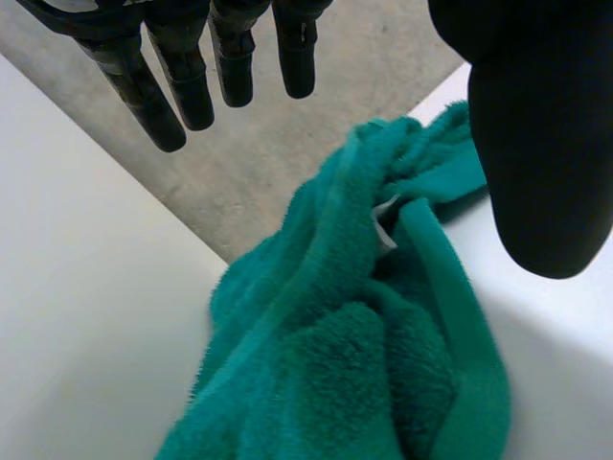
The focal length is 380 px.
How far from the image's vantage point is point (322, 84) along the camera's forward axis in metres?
0.456

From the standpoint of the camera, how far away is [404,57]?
18.07 inches

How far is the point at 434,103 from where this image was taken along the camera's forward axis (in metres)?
0.408

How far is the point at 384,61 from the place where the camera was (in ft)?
1.498

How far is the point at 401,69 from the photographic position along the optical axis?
1.512ft

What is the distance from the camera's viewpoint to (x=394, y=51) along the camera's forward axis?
1.493 ft

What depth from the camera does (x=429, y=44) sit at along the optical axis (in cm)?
46.0

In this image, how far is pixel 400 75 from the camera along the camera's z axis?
1.514 ft
